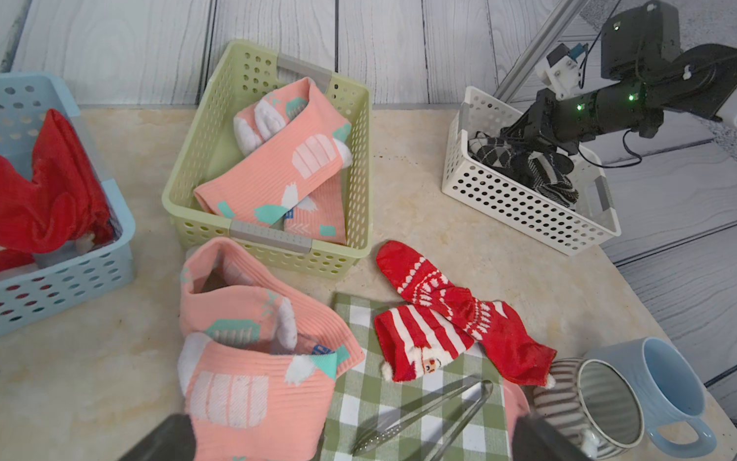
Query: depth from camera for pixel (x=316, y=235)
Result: Around 0.402 m
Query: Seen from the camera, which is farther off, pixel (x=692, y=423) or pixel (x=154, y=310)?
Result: Pixel (x=692, y=423)
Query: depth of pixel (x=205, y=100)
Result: Around 0.372 m
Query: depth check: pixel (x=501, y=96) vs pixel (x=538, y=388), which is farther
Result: Pixel (x=501, y=96)
